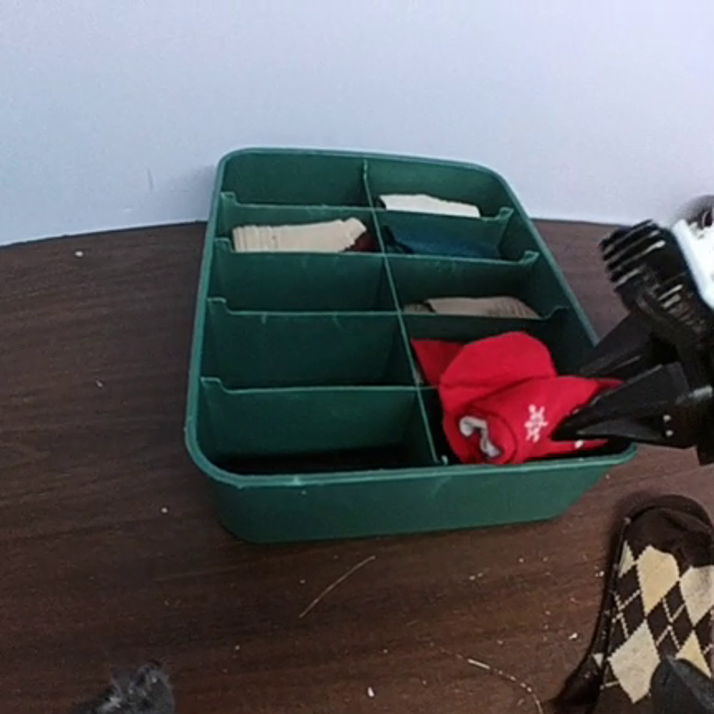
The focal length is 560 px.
If a wiper moved rightward across the whole photo, which would it pass later, the argyle sock seen at (655, 617) or the red sock seen at (501, 388)?
the argyle sock

To push the argyle sock seen at (655, 617) off the nearer of the photo's left and right edges, which side of it do I poke, right or left?
left

To close the sideways distance to the red sock seen at (501, 388), should the arm shift right or left as seen by the wrist camera?
right

